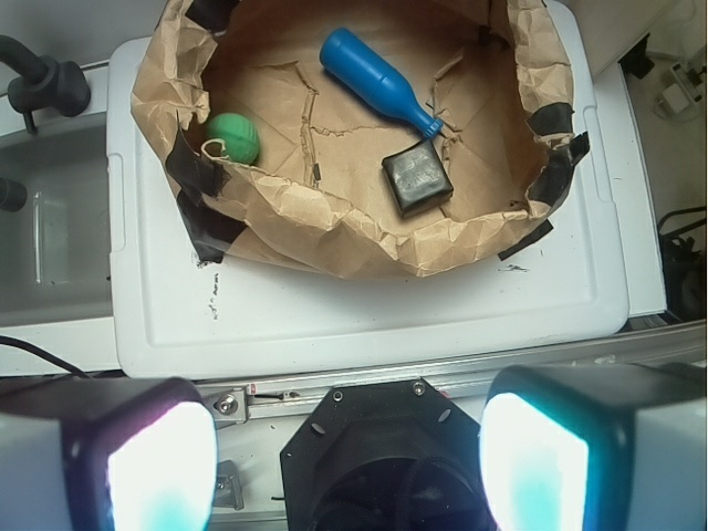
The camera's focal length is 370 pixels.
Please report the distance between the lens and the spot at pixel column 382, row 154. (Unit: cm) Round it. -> 29 cm
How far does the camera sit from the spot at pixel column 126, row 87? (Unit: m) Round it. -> 0.30 m
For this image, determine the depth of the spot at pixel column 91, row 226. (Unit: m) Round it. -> 0.30 m
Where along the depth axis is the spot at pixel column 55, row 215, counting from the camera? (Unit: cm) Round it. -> 30 cm
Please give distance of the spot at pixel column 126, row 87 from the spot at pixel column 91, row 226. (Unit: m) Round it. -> 0.12 m
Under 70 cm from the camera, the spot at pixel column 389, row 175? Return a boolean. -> true
